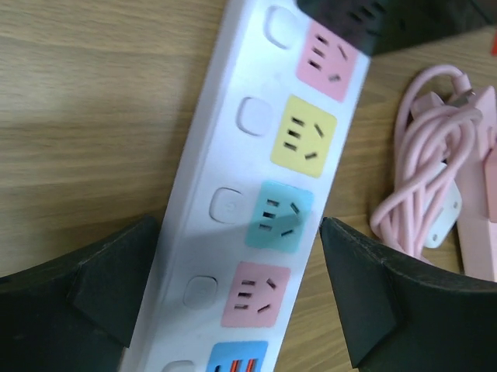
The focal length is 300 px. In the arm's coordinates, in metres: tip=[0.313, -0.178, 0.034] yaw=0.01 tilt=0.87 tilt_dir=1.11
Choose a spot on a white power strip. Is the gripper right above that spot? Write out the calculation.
White power strip: at (268, 167)
Spot straight below the gripper: (238, 223)
Gap right in the picture ≈ 0.011 m
Gap up in the picture ≈ 0.027 m
Picture right, in the arm's axes = (cos(yaw), sin(yaw)) = (cos(0.01), sin(0.01)) = (1.000, 0.010)
Picture up, in the arm's axes = (-sin(yaw), cos(yaw)) = (-0.010, 1.000)
Move = gap right · picture right + gap up · picture up = 0.011 · (1.000, 0.010) + 0.027 · (-0.010, 1.000) = (0.011, 0.027) m
Target = tip + move = (0.313, -0.178) + (0.011, 0.027) = (0.324, -0.151) m
Length of the move = √(0.011² + 0.027²) = 0.029 m
Lined up (within 0.02 m)? 0.029 ≥ 0.02, so no
